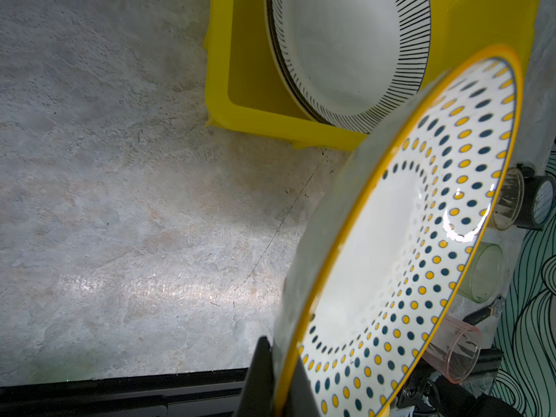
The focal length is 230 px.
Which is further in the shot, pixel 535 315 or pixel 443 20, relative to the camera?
pixel 535 315

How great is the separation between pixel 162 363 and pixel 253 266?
135mm

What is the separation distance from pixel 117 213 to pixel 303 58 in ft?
0.751

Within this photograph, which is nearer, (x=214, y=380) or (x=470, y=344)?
(x=214, y=380)

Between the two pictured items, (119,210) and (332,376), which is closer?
(332,376)

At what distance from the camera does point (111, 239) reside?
8.29 inches

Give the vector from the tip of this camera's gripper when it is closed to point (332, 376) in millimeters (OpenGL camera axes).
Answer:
(39, -52, -62)

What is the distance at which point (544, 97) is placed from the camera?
0.522 metres

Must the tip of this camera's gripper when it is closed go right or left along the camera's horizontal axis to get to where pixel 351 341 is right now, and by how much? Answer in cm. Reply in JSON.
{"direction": "right", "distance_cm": 5.5}

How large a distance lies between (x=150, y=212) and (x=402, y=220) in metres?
0.217

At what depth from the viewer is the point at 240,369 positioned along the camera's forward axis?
0.947 ft

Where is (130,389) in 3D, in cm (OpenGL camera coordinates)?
(-15.3, -17.5, -23.5)

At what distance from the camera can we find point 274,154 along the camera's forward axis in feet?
0.878

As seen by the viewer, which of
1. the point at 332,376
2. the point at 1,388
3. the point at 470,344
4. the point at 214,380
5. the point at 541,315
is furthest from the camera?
the point at 541,315

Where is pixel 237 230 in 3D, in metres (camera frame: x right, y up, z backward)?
(-0.046, -0.024, -0.259)

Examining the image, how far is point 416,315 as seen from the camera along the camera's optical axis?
0.191 meters

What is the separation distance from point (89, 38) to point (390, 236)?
0.897 ft

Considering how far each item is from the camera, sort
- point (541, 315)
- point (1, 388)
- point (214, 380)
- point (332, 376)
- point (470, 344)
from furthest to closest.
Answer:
point (541, 315)
point (470, 344)
point (214, 380)
point (1, 388)
point (332, 376)

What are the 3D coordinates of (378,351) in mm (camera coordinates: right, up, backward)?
(78, -105, -183)

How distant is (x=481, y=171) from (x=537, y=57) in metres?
0.564

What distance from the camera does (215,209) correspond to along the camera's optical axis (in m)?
0.247

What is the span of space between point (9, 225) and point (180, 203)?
12.8 centimetres

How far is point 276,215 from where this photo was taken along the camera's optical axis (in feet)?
0.913

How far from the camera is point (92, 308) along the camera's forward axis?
211 millimetres

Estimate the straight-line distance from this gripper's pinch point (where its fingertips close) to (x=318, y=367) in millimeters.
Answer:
68

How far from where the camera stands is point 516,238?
1.843ft

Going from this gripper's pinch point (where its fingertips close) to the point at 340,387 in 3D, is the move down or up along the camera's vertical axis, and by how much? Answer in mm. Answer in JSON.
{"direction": "down", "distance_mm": 60}
